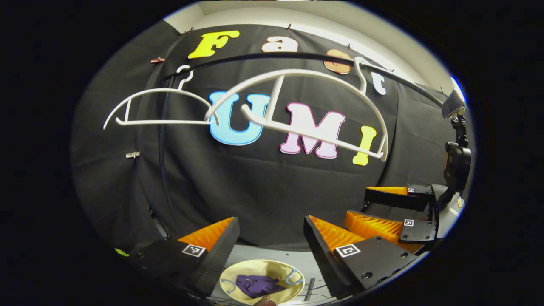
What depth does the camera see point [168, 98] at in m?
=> 0.273 m
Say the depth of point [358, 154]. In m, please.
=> 0.726 m
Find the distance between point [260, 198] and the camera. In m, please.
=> 0.741 m
